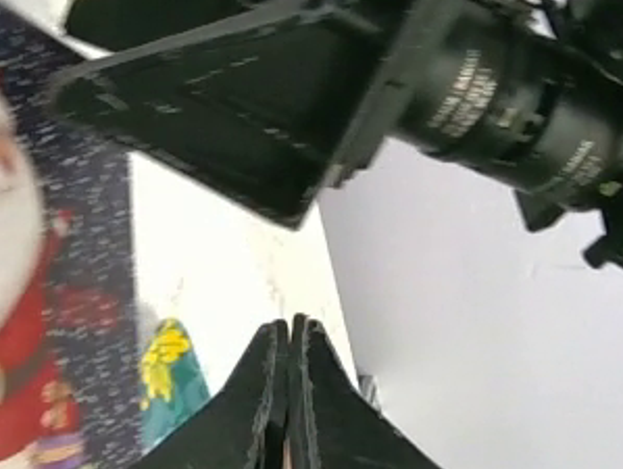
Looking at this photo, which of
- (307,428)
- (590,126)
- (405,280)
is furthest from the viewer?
(405,280)

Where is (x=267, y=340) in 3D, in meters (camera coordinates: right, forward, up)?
(-0.007, 0.127, -0.016)

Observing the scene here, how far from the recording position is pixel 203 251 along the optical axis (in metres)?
0.510

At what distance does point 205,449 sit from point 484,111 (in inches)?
8.37

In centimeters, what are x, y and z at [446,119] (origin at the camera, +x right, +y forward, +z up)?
(4.5, 27.5, 3.8)

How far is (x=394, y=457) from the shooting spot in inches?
3.27

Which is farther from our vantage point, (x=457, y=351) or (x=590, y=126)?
(x=457, y=351)

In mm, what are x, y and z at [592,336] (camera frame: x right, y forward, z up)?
(284, 830, -103)

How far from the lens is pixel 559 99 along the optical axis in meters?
0.282

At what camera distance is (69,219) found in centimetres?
25.6

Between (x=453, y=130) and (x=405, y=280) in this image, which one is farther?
(x=405, y=280)

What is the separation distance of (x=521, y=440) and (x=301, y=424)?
86.6 centimetres

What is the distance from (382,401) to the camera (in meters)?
0.927

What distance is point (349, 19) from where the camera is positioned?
22.2 centimetres

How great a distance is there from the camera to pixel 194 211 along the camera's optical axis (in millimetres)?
502

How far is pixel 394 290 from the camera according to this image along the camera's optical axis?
857 mm

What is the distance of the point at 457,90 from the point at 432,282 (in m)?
0.589

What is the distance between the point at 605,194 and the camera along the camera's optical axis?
310 millimetres

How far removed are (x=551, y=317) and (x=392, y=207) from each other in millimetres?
198

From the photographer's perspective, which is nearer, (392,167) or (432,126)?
(432,126)

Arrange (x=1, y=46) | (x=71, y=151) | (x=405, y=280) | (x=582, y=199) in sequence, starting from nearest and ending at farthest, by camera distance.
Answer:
(x=1, y=46) < (x=71, y=151) < (x=582, y=199) < (x=405, y=280)

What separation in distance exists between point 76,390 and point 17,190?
0.064 meters

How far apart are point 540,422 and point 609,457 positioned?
8.1 centimetres
